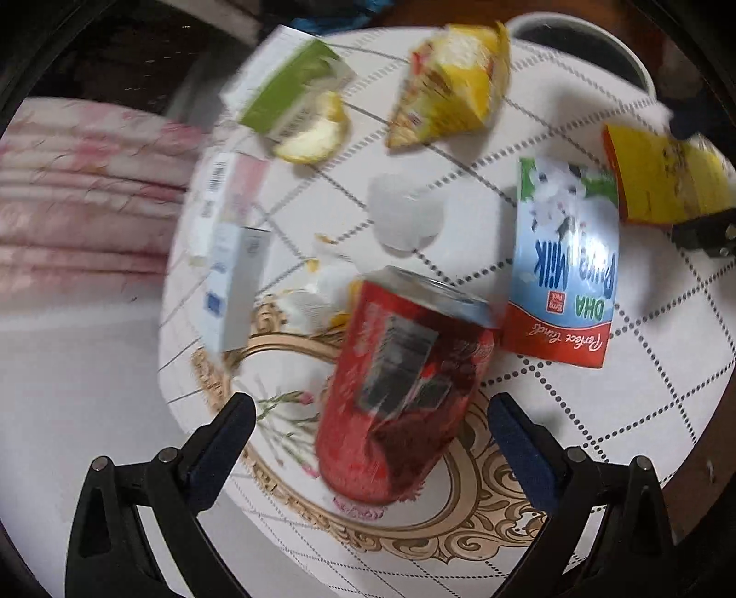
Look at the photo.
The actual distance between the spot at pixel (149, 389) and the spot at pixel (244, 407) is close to 0.90 m.
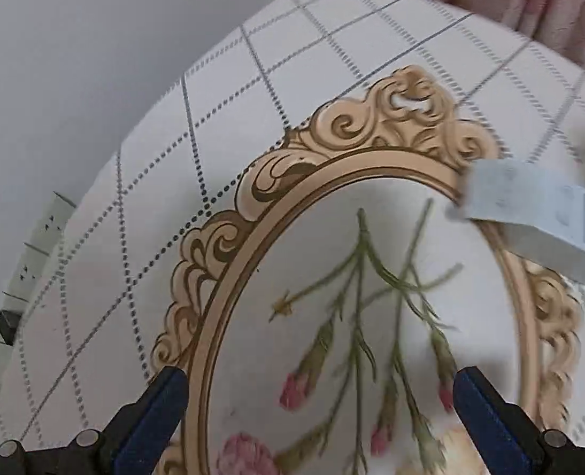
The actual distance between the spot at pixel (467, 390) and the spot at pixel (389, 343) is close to 0.05 m.
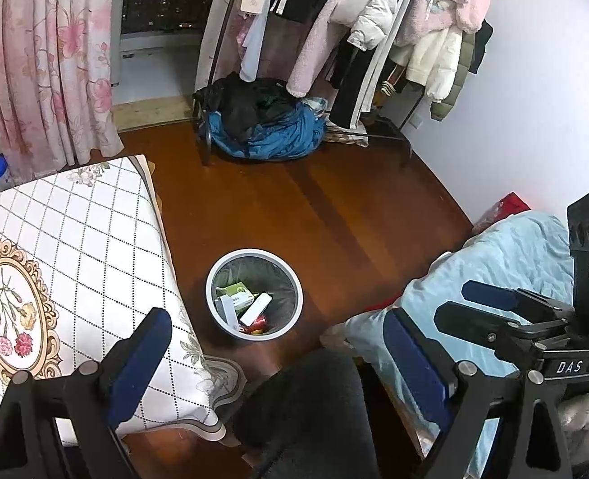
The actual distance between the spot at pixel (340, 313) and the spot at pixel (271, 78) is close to 1.19 m.
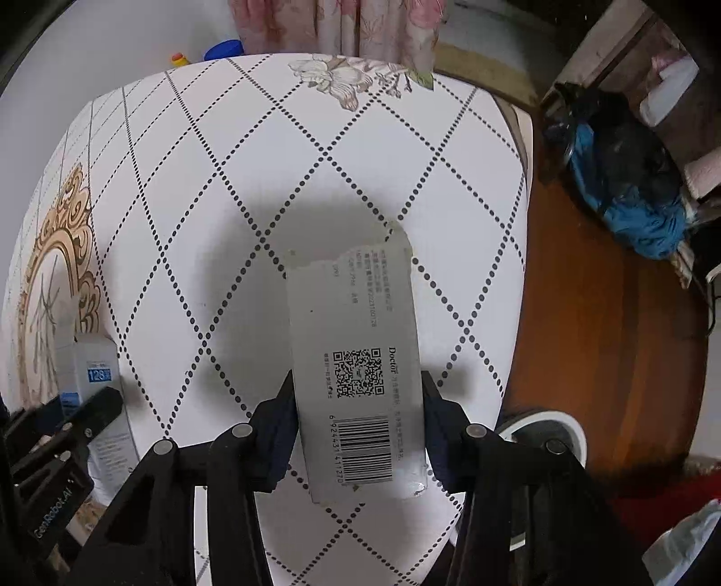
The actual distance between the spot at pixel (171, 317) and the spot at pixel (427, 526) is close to 0.18 m.
